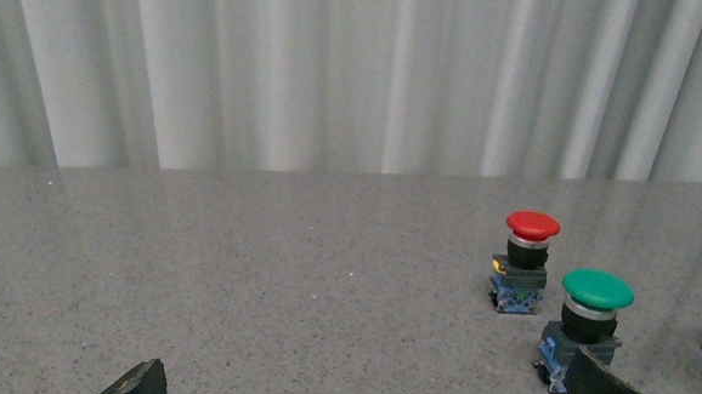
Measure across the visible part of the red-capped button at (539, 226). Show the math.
Actual size ≈ 3.5 cm
Edge pixels: (509, 226), (559, 226)
Apparent size = 559 − 509 = 50 px
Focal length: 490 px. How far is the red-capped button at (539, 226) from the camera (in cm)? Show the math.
Distance = focal length × actual size ÷ apparent size = 490 × 3.5 ÷ 50 = 34.3 cm
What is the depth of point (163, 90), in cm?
64.1
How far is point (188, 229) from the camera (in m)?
0.52
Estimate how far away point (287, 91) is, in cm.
63.8
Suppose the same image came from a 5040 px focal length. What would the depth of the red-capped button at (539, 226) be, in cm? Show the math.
Distance = focal length × actual size ÷ apparent size = 5040 × 3.5 ÷ 50 = 352.8 cm
